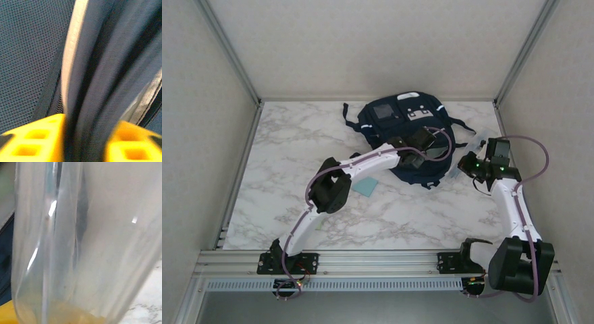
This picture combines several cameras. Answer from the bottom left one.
Query: Are the camera and point (72,206) less than 8.7 cm apart?
Result: Nope.
Query: Estimate the distance between the camera and point (90,207). Roughly is fine. Answer in a sentence.
Result: From the lens, point (90,207) is about 22 cm away.
Query: Find the distance between point (62,254) and point (90,207). Roughly is fine. Answer in a sentence.
Result: The vector from point (62,254) to point (90,207) has a length of 5 cm.
Query: How much distance separates the camera from point (62,254)? Roughly is fine. Answer in a sentence.
Result: The distance between the lens and point (62,254) is 22 cm.
